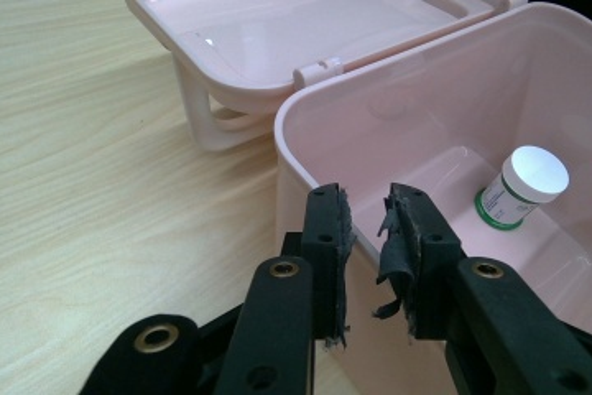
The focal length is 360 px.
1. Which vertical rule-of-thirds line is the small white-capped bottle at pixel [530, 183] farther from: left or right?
left
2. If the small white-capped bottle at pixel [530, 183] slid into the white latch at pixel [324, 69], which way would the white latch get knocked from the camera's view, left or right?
left
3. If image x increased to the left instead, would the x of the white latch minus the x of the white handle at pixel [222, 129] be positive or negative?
negative
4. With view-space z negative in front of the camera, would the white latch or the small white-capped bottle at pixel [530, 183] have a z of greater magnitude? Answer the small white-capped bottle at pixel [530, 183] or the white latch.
the small white-capped bottle
